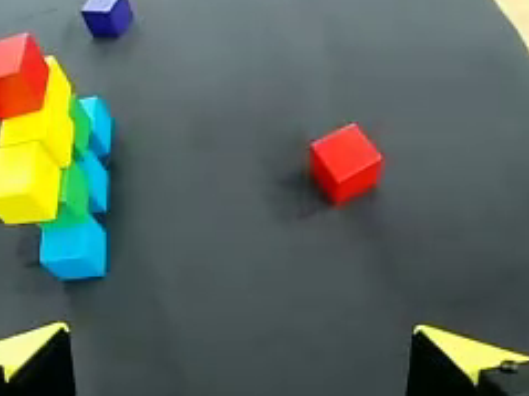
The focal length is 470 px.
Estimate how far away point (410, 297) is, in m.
0.242
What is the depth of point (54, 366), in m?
0.097
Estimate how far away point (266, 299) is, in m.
0.254
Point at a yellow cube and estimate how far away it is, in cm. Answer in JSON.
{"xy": [23, 173], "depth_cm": 21.1}
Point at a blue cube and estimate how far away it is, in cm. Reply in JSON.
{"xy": [71, 246], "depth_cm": 25.0}
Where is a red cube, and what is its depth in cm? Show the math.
Position in the image: (346, 162)
Edges: (330, 133), (361, 191)
Span in the image = √((361 − 330)² + (191 − 133)²) = 66 px
Real span ≈ 3.9 cm
Depth = focal length × real span ÷ span in the image = 470 × 3.9 ÷ 66 = 27.8 cm
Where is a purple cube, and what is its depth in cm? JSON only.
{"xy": [107, 9], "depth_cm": 36.5}
